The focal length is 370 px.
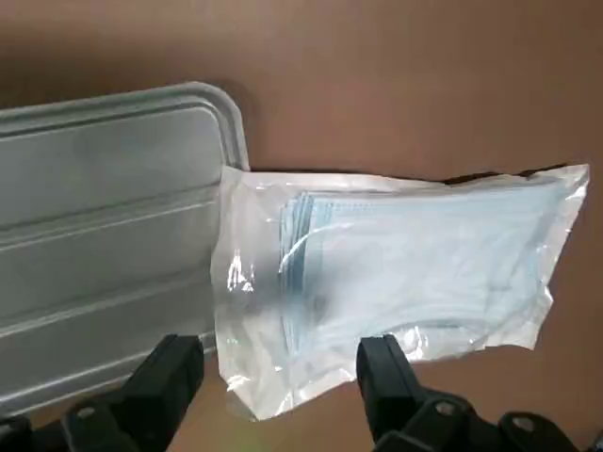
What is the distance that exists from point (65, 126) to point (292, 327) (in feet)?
0.467

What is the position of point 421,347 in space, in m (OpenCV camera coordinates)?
(0.076, 0.076, 0.235)

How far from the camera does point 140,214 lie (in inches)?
6.52

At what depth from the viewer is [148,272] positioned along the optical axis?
181mm

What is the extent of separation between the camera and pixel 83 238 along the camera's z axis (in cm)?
16.2

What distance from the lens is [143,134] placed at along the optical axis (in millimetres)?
150

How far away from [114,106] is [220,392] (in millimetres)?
188

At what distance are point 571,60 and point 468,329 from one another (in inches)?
6.82

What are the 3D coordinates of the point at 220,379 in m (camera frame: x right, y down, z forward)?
(-0.055, 0.098, 0.237)

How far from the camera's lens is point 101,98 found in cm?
14.0

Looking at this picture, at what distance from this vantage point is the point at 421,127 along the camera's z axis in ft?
0.638

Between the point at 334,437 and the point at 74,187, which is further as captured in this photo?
the point at 334,437

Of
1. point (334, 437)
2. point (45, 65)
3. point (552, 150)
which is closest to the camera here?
point (45, 65)

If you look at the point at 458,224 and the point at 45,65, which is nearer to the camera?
the point at 45,65

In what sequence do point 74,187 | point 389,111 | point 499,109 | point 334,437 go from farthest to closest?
point 334,437
point 499,109
point 389,111
point 74,187

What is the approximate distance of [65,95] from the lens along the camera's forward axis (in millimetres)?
136

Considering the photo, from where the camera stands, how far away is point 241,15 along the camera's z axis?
14.2 centimetres

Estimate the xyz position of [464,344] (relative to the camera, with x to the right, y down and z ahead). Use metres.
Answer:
(0.108, 0.078, 0.246)

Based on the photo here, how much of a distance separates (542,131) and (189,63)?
21.0cm

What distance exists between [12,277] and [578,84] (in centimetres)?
31.6

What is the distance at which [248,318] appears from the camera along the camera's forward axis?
197 mm

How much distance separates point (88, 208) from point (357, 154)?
129 mm

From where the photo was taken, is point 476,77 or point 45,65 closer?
point 45,65
